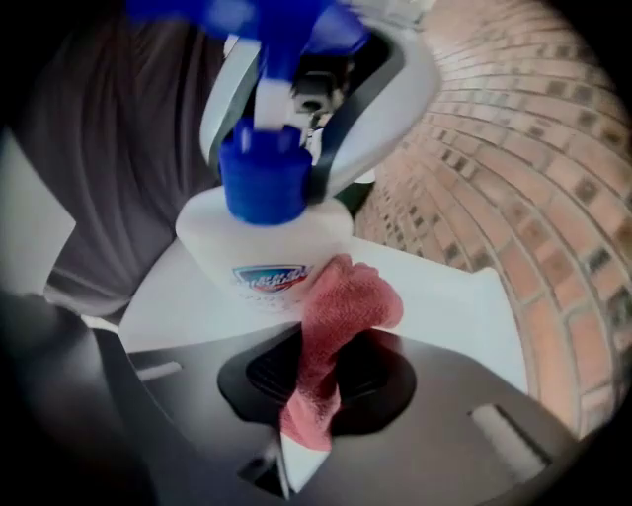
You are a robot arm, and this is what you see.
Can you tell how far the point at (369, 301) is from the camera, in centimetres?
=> 8 cm
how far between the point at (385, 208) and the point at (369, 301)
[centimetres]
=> 88 cm
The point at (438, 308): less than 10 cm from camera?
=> no
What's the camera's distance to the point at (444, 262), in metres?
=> 0.33 m
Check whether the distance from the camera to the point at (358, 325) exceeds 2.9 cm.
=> yes
